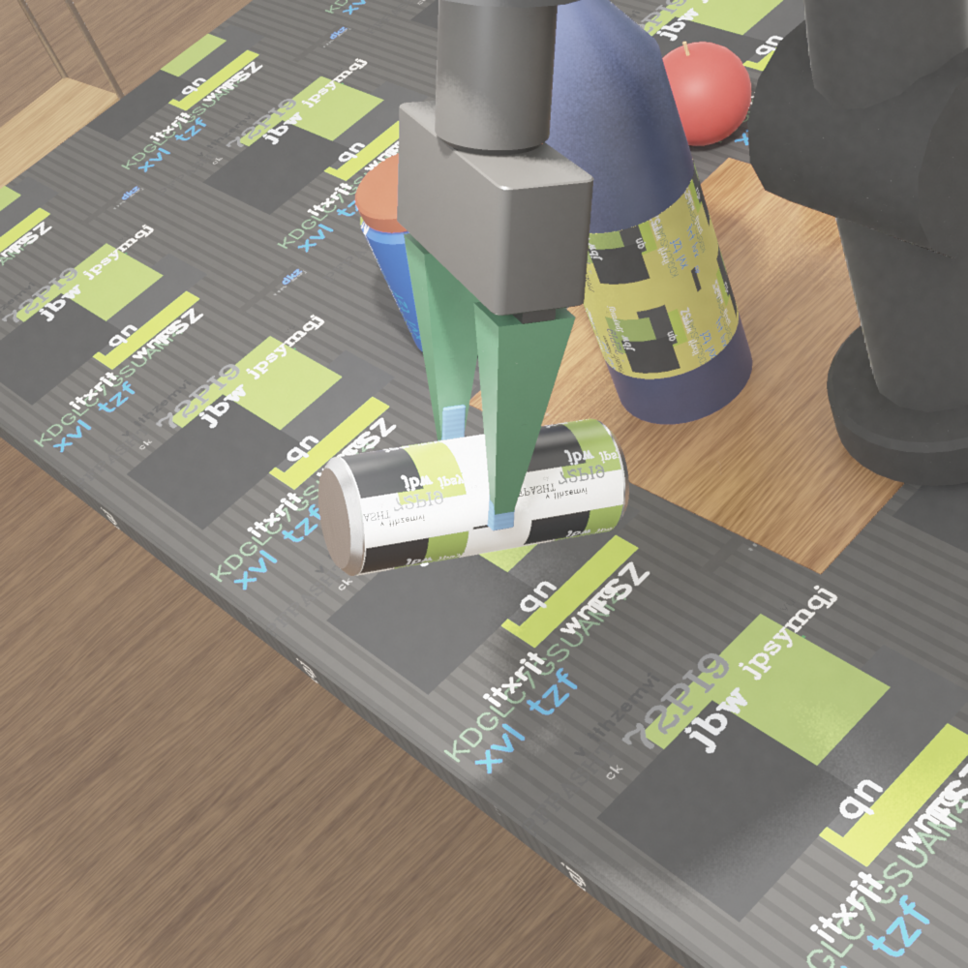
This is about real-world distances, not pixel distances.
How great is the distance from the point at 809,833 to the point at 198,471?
1.744 ft

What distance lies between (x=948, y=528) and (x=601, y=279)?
241 millimetres

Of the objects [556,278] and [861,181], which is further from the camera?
[861,181]

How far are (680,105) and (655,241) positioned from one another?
0.281m

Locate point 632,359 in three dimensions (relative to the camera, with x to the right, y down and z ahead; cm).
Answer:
(9.0, -7.5, 107.9)

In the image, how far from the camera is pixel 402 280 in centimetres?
117.5

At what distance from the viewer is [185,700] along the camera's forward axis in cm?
234.9

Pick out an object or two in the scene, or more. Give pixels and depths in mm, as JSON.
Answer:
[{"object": "can", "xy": [452, 499], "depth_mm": 779}]

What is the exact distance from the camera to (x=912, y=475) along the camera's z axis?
100.3 cm

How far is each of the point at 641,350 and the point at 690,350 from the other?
2.9 cm

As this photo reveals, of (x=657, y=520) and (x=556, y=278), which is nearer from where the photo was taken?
(x=556, y=278)

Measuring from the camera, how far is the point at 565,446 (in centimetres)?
80.5

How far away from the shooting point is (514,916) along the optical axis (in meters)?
1.957

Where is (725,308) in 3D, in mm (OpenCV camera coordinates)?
(145, -105, 1075)

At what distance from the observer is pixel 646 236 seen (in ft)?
3.311

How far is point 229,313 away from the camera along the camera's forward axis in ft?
4.433

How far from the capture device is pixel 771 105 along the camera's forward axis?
0.908 metres

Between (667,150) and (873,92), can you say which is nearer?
(873,92)
